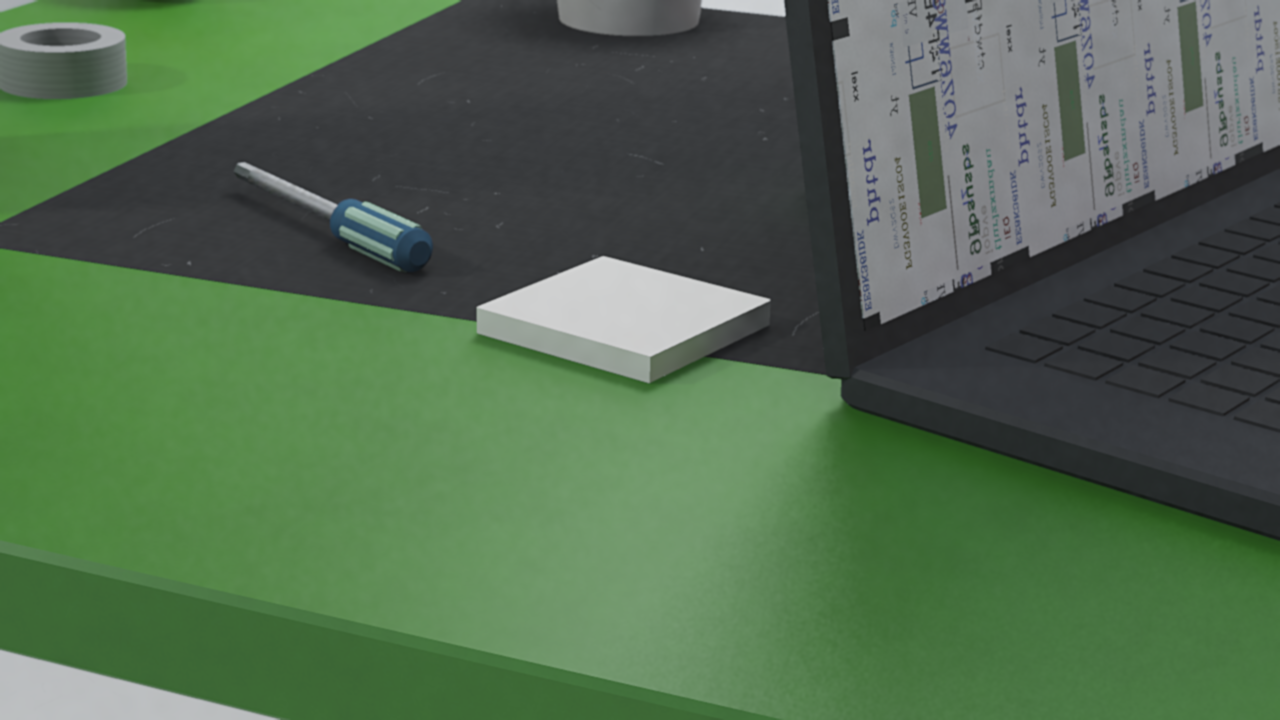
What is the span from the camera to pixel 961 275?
69.6 cm

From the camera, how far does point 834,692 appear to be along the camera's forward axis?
508 millimetres

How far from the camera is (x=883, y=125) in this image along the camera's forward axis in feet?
2.168

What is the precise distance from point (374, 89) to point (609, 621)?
0.477 metres

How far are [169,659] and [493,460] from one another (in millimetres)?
106

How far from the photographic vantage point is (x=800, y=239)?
80.1 cm

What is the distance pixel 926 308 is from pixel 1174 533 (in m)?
0.121

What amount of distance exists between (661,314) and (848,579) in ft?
0.535

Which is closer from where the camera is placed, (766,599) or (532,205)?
(766,599)

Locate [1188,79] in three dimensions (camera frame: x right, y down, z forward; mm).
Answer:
(184, -94, 800)

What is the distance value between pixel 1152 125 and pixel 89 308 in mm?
345

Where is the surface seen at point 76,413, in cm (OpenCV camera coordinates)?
(-15.1, 1.4, 63.9)

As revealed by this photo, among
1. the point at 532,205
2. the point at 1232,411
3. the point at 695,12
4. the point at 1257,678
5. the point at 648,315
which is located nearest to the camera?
the point at 1257,678

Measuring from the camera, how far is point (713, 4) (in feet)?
4.740

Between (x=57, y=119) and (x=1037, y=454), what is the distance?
452 millimetres

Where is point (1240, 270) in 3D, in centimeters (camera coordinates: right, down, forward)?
(18.8, -2.8, 74.4)

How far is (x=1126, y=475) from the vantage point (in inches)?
23.93

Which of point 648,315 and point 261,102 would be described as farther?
point 261,102

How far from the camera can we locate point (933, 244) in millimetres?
684

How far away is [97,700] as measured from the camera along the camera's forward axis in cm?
177.4

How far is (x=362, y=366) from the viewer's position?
67.9 centimetres

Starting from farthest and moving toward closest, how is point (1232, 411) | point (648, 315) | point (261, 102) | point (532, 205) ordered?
1. point (261, 102)
2. point (532, 205)
3. point (648, 315)
4. point (1232, 411)

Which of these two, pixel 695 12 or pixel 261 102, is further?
pixel 695 12
